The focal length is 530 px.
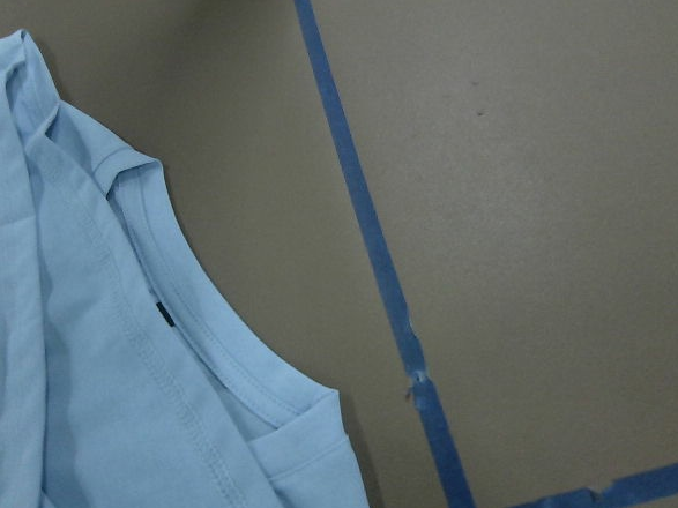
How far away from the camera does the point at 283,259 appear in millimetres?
264

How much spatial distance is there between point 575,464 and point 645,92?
19.3 cm

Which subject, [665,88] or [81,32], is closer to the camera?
[665,88]

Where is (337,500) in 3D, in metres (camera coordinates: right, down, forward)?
(0.000, 0.097, 0.211)

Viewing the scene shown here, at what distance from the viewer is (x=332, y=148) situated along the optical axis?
28.8 cm

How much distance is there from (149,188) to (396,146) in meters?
0.14

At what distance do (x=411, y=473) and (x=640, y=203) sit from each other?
164 millimetres

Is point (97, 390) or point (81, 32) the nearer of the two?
point (97, 390)

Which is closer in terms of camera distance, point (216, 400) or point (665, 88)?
point (216, 400)

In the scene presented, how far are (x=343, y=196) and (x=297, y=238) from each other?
0.03 metres

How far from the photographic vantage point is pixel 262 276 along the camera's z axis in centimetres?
26.1

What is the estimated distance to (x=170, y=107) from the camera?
0.31 meters

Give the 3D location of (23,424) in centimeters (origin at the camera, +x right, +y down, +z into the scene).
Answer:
(-14.1, 7.6, 23.8)

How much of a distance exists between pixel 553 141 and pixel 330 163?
0.378 ft

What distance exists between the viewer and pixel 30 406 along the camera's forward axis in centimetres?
24.1

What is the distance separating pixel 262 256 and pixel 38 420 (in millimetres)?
124

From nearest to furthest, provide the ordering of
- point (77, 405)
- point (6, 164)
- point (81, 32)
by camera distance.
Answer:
point (77, 405)
point (6, 164)
point (81, 32)

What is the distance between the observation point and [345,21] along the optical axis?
32.7cm

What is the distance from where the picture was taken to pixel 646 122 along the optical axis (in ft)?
0.89

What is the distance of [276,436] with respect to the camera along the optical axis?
8.86 inches

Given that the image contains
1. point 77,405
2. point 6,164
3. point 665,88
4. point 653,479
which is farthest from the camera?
point 6,164

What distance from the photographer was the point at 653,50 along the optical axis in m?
0.29

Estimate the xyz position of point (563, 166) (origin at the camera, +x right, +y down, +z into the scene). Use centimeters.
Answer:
(11.2, -4.4, 26.7)
